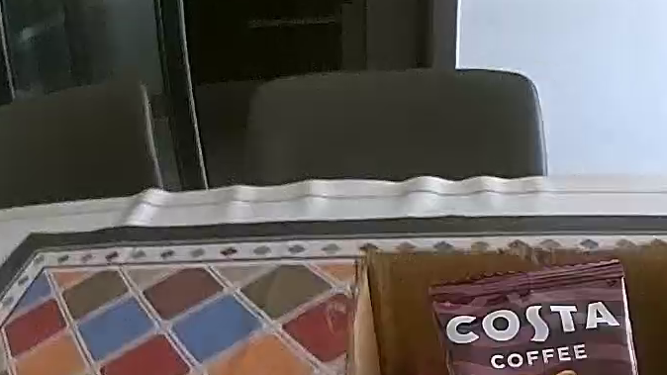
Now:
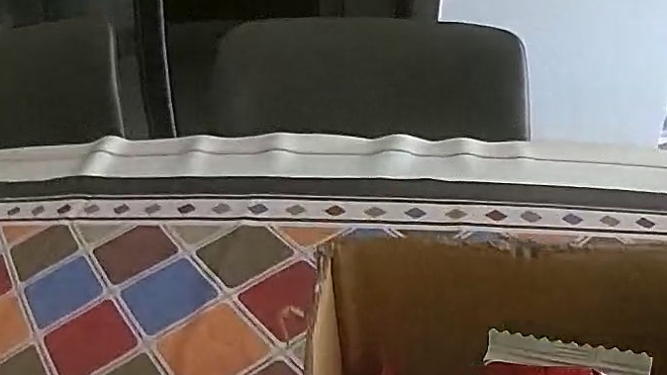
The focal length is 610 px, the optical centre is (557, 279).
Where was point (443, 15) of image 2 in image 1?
[460, 63]
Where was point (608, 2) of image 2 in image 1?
[617, 40]
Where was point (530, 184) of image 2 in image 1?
[550, 215]
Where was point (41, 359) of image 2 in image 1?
out of view
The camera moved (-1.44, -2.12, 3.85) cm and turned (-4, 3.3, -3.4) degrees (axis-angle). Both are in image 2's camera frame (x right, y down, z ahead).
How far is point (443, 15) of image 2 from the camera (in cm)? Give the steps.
Match in image 1: (460, 63)
Lens distortion: too large to triangulate
Depth ≈ 125.5 cm
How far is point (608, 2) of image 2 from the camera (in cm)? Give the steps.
Match in image 1: (617, 40)
Lens distortion: too large to triangulate
Depth ≈ 130.4 cm
